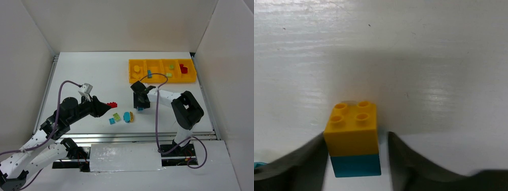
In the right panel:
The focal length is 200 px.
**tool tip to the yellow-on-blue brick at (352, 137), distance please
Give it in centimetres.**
3.3 centimeters

